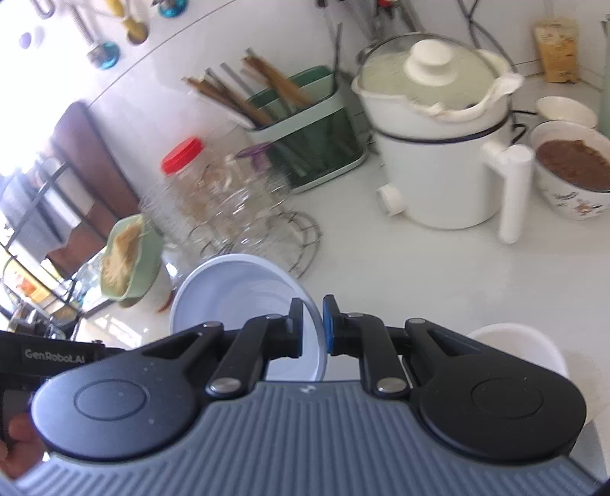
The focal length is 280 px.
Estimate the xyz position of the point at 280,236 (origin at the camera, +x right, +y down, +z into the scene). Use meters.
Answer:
(-0.033, 0.001, 0.318)

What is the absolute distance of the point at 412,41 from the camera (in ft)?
0.851

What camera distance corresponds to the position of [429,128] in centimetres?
22.0

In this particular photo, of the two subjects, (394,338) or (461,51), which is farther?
(461,51)

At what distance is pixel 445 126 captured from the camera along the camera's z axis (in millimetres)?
211

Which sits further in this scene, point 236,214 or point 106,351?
point 236,214

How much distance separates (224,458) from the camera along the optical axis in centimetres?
3.5

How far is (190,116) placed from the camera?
456 mm

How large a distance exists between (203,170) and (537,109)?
649 mm

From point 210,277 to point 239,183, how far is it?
225mm

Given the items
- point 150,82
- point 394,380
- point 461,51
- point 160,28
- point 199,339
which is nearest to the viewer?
point 394,380

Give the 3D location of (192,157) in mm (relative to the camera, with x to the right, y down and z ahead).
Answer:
(-197, -131, 434)

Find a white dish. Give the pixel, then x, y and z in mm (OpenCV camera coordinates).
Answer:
(522,347), at (180, 94, 174)

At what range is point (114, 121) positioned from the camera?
0.425m

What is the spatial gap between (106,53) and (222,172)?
13.51 inches

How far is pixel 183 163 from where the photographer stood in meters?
0.429

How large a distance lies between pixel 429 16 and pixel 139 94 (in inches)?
22.21

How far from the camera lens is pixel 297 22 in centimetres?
38.0
